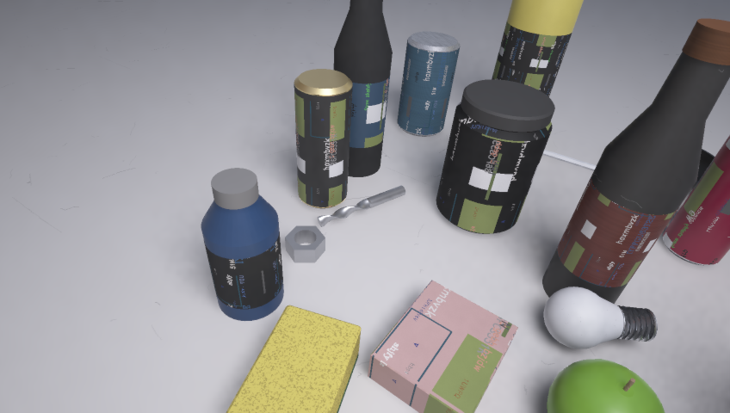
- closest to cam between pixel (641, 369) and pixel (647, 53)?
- Pixel (641, 369) is nearer the lens.
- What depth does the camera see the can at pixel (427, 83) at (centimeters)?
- Somewhere near 54.2 cm.
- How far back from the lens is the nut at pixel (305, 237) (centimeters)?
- The depth is 41.3 cm.
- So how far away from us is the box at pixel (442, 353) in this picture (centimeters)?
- 30.0 cm or so.
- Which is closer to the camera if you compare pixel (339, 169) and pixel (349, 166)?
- Pixel (339, 169) is in front.
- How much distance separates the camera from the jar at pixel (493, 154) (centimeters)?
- The camera is 38.1 cm from the jar at pixel (493, 154).
